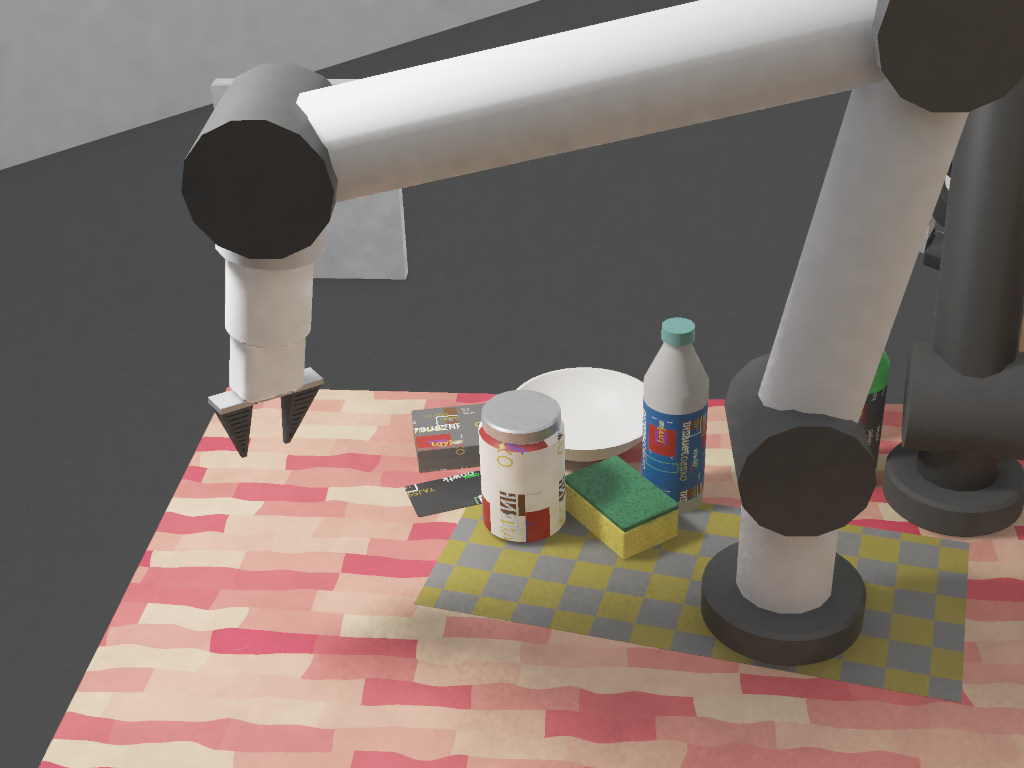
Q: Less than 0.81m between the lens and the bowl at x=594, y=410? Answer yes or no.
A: No.
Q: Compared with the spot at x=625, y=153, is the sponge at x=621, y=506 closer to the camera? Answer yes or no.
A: Yes.
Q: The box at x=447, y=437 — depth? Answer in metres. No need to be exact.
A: 1.4
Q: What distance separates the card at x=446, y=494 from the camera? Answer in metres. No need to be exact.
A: 1.4
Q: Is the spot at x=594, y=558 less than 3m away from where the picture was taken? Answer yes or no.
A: Yes.
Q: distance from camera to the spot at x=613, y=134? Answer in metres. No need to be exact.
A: 1.0
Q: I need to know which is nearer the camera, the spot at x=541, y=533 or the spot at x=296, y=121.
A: spot at x=296, y=121
